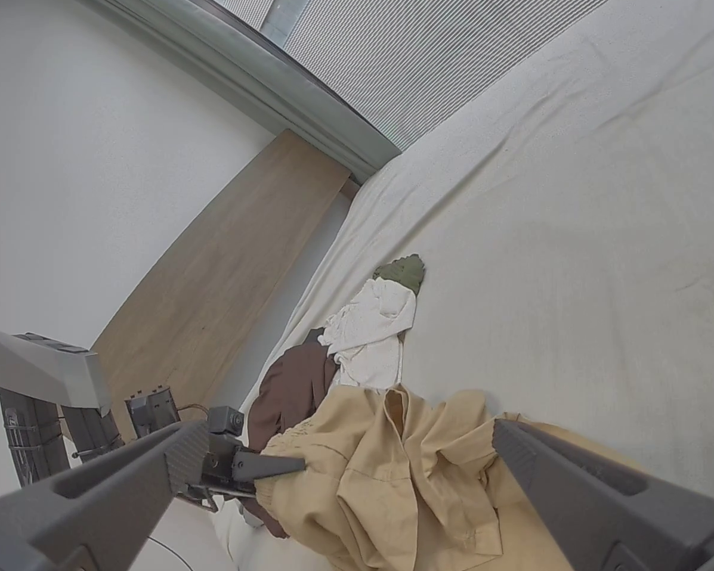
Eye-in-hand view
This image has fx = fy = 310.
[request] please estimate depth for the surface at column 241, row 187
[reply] around 114.6 centimetres
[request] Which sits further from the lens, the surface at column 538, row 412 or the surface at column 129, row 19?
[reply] the surface at column 129, row 19
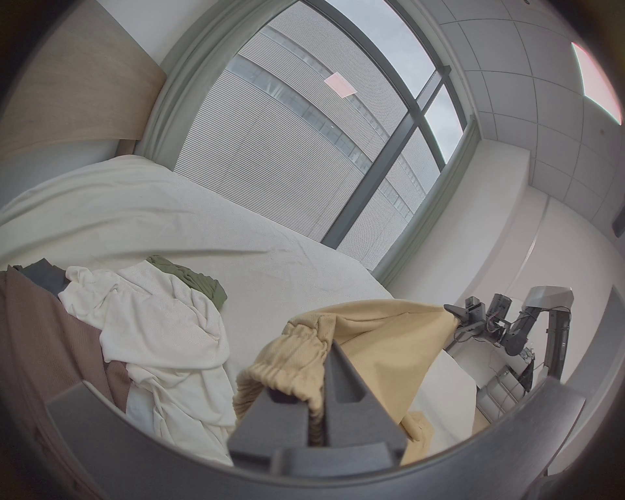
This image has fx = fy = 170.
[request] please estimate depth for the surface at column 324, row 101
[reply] around 97.0 centimetres
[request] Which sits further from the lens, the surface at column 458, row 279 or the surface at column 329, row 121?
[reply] the surface at column 458, row 279
